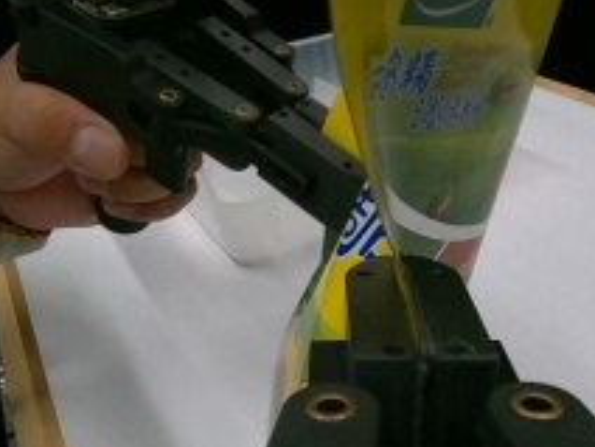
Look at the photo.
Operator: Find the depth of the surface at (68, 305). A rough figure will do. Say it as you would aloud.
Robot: thirty-nine centimetres
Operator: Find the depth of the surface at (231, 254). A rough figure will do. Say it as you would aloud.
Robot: forty centimetres
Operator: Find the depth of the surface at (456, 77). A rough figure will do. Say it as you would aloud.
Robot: nine centimetres
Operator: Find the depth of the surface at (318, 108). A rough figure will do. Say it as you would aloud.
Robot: twenty-one centimetres
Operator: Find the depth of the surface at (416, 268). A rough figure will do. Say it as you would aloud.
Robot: ten centimetres
